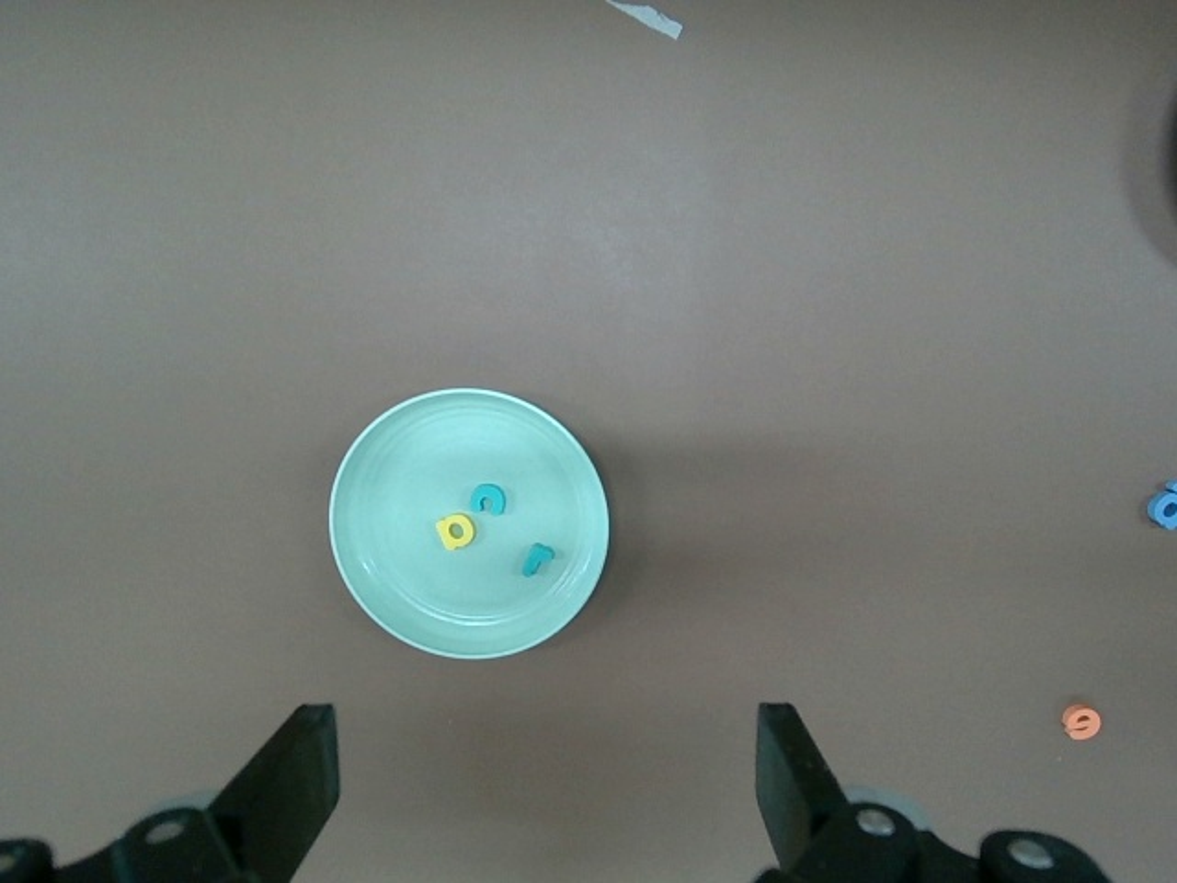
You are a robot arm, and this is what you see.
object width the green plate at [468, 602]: 19.6 centimetres.
